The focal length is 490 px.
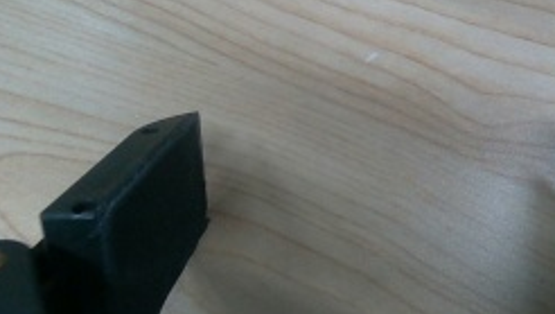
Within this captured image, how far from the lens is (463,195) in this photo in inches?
3.94

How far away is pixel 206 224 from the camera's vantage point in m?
0.105

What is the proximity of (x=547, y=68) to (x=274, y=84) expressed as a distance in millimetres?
66

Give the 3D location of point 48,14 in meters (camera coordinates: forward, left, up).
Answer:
(0.135, 0.060, 0.038)

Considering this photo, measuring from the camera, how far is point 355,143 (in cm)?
10.8

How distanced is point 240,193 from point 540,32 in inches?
3.28

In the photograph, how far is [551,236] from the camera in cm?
9.4

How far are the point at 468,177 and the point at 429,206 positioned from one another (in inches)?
0.43

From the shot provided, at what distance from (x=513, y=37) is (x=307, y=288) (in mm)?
78

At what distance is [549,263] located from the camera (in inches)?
3.64

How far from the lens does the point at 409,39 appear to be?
11.8 centimetres

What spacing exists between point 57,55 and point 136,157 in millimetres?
68

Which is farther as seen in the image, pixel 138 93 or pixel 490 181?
pixel 138 93

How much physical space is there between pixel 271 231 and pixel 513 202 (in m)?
0.051

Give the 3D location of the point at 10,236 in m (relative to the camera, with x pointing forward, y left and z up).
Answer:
(0.109, 0.054, -0.016)

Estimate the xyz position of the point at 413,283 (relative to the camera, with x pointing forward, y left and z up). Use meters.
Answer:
(0.095, -0.027, -0.025)

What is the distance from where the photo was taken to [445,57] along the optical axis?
115mm

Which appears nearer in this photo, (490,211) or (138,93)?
(490,211)

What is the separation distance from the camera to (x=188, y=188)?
0.086 meters

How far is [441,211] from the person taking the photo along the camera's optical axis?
9.9 cm
